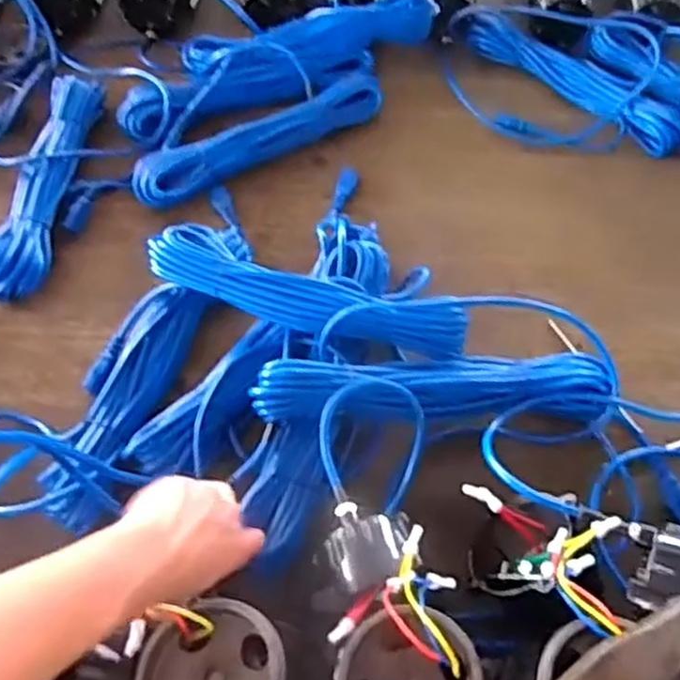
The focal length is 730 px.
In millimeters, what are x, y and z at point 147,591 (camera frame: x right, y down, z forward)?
(-116, 151, 475)

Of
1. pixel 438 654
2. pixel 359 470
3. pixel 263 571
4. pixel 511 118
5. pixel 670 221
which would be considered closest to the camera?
pixel 438 654

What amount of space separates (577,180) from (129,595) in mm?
729

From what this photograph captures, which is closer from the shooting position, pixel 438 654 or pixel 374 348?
pixel 438 654

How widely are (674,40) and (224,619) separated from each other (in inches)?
38.08

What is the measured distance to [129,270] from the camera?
3.034 ft

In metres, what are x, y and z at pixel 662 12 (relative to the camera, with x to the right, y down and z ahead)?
(0.480, -0.487, 1.015)

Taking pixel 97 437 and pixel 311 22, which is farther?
pixel 311 22

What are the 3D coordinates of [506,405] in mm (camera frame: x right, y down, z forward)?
(166, 63, 723)

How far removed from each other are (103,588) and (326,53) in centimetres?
79.9

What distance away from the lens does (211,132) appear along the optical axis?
980 mm

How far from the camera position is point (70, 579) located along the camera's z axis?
1.364 ft

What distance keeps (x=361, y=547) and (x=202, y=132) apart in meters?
0.615

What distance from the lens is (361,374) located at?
2.299 feet

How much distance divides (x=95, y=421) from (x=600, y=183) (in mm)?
663

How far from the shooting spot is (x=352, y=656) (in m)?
0.512

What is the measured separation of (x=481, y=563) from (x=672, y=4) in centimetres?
84.9

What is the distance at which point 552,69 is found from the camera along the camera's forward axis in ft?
3.324

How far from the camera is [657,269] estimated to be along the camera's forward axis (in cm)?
84.6

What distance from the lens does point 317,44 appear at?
101.1 centimetres

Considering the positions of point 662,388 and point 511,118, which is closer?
point 662,388

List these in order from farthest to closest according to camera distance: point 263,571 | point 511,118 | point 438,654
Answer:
point 511,118 → point 263,571 → point 438,654

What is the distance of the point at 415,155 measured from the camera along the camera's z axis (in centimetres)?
95.8
